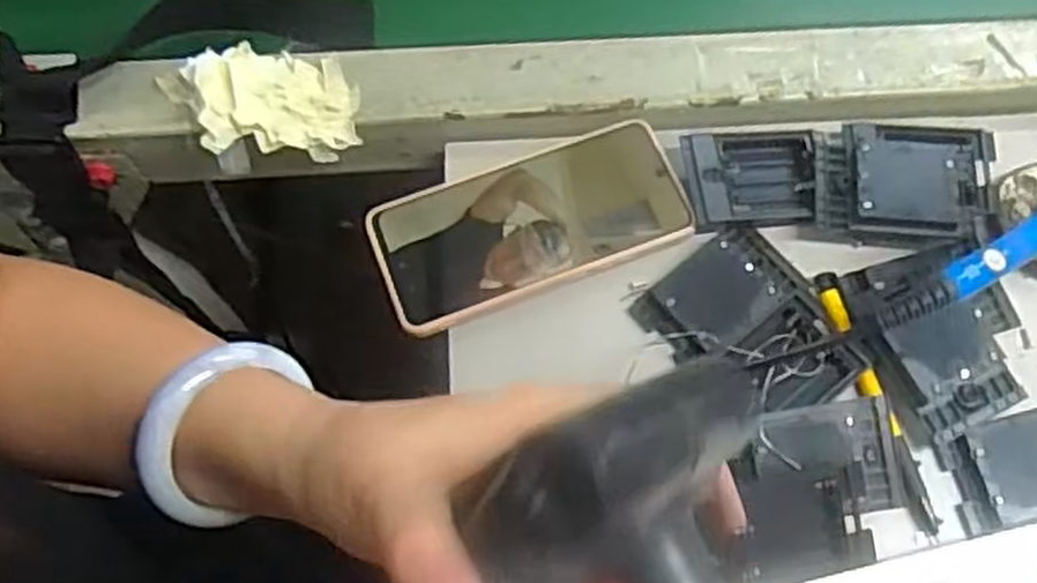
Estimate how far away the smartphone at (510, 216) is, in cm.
47.8
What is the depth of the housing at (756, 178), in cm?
49.1
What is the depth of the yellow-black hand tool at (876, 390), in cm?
44.8
